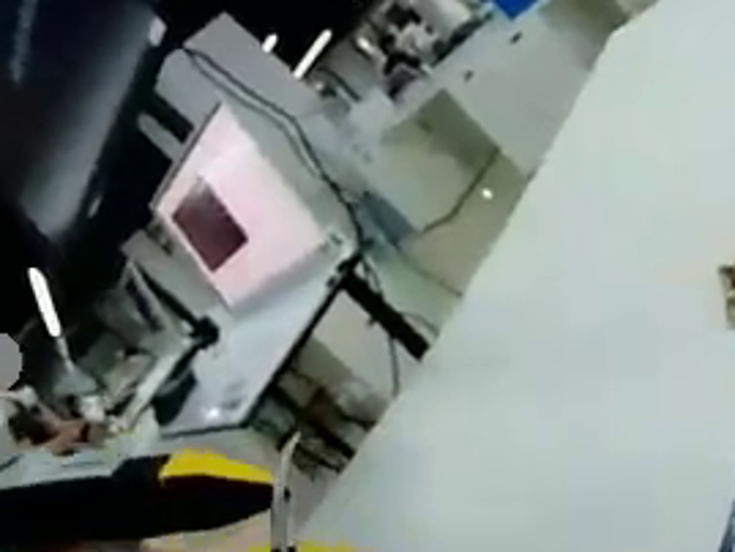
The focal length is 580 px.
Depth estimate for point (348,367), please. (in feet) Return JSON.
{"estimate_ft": 6.9}

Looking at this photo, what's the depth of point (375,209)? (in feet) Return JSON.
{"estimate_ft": 12.8}

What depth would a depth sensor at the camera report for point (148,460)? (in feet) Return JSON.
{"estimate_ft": 0.7}

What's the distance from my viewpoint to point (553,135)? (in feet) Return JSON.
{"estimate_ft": 9.1}

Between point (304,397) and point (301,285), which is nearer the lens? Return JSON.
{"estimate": "point (301,285)"}

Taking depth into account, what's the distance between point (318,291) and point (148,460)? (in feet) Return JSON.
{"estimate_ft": 1.5}

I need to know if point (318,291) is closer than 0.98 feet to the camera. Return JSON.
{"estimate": false}

